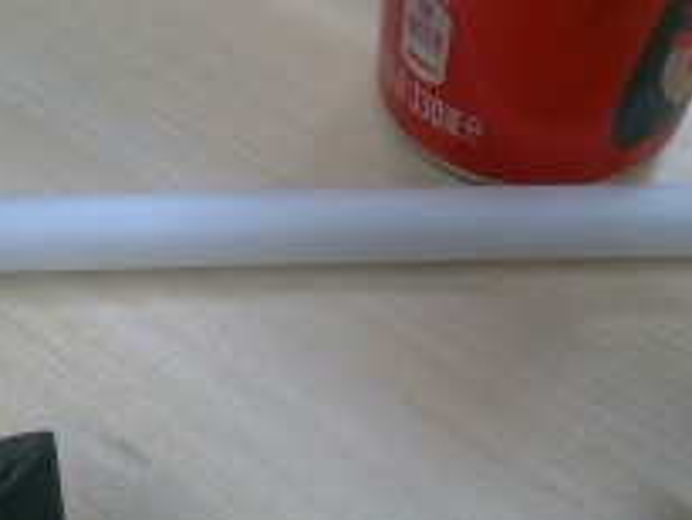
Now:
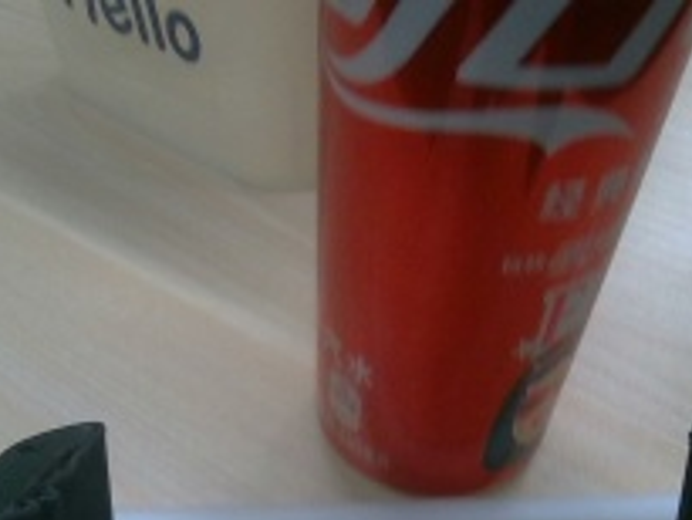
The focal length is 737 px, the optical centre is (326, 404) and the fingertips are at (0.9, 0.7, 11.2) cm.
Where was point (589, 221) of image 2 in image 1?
out of view
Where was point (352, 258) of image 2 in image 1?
out of view
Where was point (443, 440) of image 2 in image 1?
[558, 106]
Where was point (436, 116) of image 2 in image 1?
out of view
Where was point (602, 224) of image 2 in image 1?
out of view
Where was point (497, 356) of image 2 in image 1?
out of view
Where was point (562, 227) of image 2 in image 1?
out of view
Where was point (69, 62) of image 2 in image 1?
out of view
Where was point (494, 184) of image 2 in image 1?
out of view
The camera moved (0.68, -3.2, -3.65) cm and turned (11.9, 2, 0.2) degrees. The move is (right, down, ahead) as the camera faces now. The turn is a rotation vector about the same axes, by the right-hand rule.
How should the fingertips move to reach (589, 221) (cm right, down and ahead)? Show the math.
Same point in image 1: out of view, so can't triangulate
Estimated depth ~ 12.2 cm
Right of the camera = (x - centre x) * depth / focal length = (589 - 326) * 12.2 / 737 = 4.4 cm
Down from the camera = (y - centre y) * depth / focal length = (221 - 404) * 12.2 / 737 = -3.0 cm
From the fingertips = (right, down, depth) - fingertips = (4.4, -3.0, 12.2) - (0.9, 0.7, 11.2) = (3.5, -3.7, 1.0) cm
Between the fingers? no
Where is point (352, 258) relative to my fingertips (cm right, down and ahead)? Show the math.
Same point in image 1: out of view, so can't triangulate
Estimated depth ~ 13.5 cm
Right of the camera = (x - centre x) * depth / focal length = (352 - 326) * 13.5 / 737 = 0.5 cm
Down from the camera = (y - centre y) * depth / focal length = (258 - 404) * 13.5 / 737 = -2.7 cm
From the fingertips = (right, down, depth) - fingertips = (0.5, -2.7, 13.5) - (0.9, 0.7, 11.2) = (-0.4, -3.4, 2.3) cm
Between the fingers? no
